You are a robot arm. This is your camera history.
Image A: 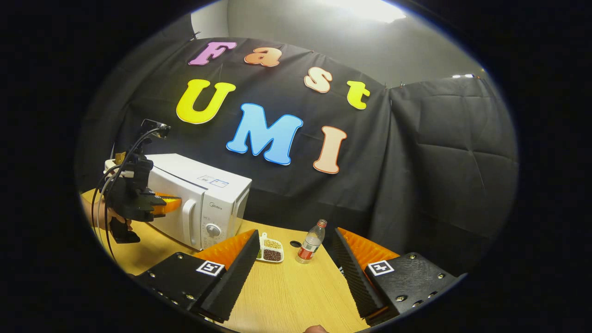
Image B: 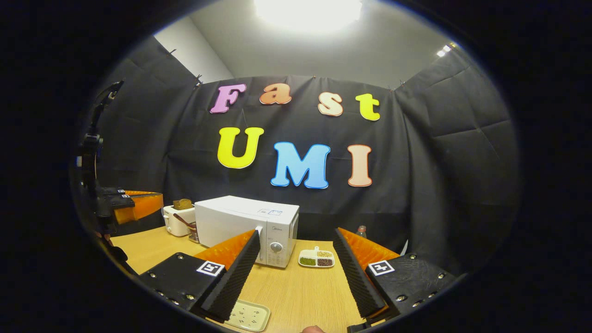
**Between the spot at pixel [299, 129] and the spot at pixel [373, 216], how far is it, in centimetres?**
76.7 centimeters

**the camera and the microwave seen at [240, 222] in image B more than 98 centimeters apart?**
No

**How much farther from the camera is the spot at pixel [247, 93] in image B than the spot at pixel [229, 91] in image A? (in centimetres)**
32.4 centimeters

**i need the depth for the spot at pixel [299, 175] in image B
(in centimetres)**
85.4 centimeters

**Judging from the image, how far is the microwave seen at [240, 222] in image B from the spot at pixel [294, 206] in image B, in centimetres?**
28.7 centimeters

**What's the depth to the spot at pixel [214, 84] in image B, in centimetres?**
98.0 centimeters

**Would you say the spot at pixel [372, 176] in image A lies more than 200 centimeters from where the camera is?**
No

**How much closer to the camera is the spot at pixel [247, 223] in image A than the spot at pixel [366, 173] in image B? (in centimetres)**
20.6 centimeters

